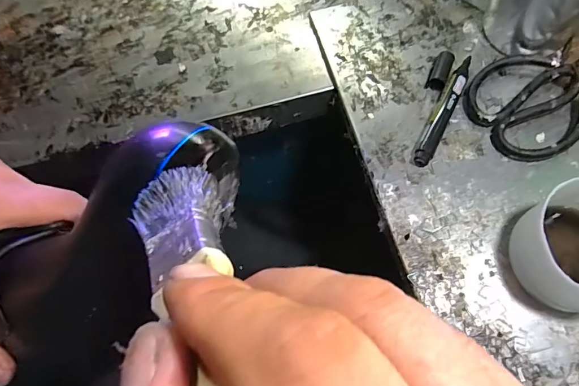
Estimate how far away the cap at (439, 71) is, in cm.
39.4
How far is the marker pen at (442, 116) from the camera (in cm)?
37.8
